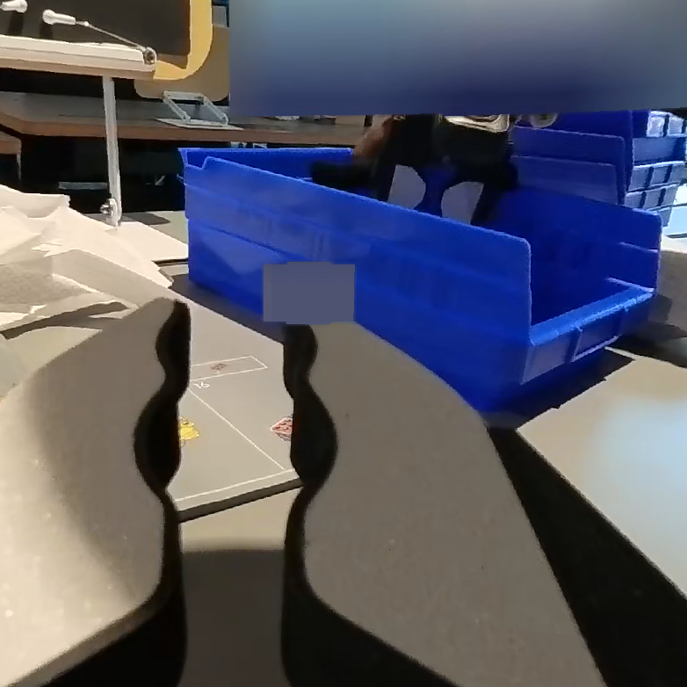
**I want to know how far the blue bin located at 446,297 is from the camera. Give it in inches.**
16.2 inches

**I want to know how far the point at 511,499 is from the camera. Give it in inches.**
3.4 inches

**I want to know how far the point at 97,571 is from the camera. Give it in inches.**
2.7 inches

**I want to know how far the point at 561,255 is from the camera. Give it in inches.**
22.5 inches

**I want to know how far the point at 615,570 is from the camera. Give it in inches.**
3.1 inches

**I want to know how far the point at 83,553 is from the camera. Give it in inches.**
2.8 inches

